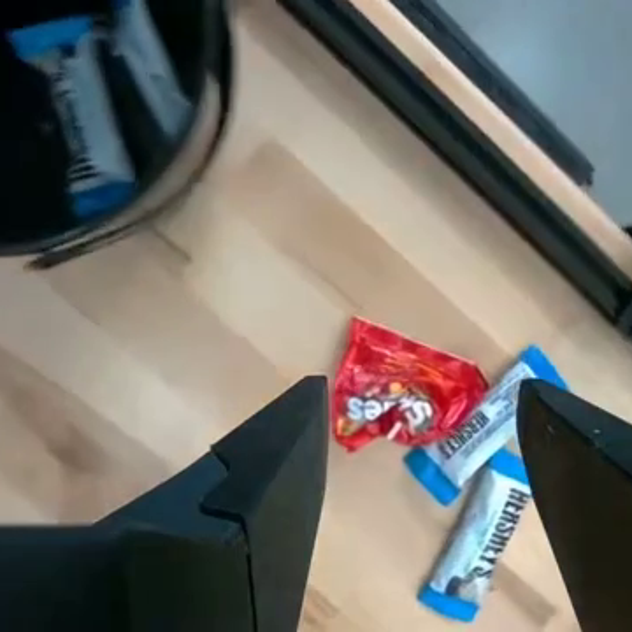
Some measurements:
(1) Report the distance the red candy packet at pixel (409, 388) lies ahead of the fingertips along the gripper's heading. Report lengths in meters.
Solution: Looks like 0.165 meters.
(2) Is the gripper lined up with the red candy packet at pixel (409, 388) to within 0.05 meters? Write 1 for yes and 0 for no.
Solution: 0
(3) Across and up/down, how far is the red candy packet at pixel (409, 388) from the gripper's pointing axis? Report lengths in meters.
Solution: You'd move 0.002 meters right and 0.084 meters down.
